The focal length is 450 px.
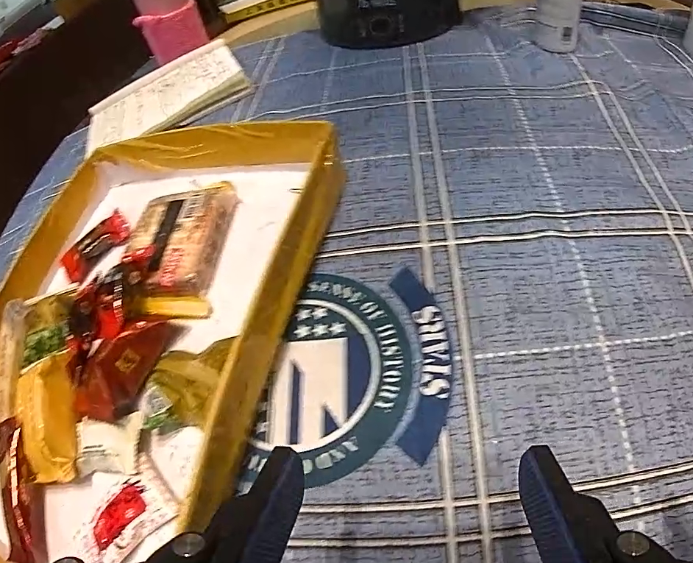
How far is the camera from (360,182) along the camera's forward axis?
30.3 cm

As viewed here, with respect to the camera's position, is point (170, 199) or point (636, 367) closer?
point (636, 367)

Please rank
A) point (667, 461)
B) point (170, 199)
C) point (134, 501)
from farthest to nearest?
point (170, 199), point (134, 501), point (667, 461)

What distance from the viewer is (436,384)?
0.679 ft

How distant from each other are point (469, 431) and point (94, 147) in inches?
18.62

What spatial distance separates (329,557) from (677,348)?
0.662ft

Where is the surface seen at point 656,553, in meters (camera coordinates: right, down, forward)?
(0.056, 0.049, 0.058)

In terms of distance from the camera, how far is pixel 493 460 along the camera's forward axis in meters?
0.18

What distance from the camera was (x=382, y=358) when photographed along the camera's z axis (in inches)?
8.75

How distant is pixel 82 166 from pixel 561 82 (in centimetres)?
41.9

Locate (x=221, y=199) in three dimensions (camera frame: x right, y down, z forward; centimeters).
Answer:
(-8.4, -5.6, 29.2)

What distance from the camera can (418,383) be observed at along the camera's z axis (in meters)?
0.21

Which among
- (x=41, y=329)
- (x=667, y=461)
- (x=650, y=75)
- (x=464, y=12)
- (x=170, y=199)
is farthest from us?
(x=464, y=12)

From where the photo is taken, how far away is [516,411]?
0.627 feet

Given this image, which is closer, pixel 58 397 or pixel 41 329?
pixel 58 397

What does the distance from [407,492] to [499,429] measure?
0.166 ft

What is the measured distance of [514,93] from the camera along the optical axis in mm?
339

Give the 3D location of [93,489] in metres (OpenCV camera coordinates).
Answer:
(-0.149, 0.110, 0.209)

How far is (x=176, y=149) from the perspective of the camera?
1.087 ft

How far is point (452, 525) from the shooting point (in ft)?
0.55

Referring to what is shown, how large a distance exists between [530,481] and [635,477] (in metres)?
0.11

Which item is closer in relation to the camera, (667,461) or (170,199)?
(667,461)

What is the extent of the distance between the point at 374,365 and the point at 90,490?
17.9cm
